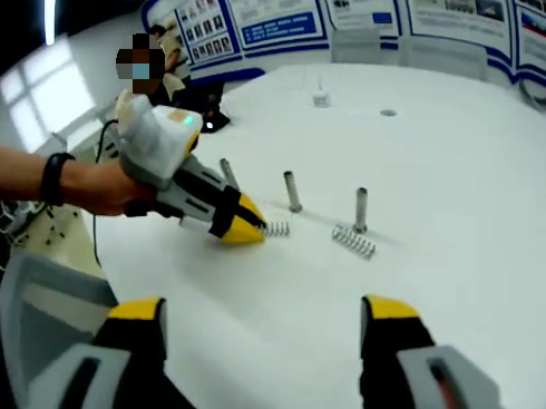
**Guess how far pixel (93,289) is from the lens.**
249 millimeters

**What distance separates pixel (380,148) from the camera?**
364 millimeters

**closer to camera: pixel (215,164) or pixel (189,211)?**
Pixel (189,211)

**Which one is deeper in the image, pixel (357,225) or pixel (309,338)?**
Pixel (357,225)

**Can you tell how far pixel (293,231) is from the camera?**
280 millimeters

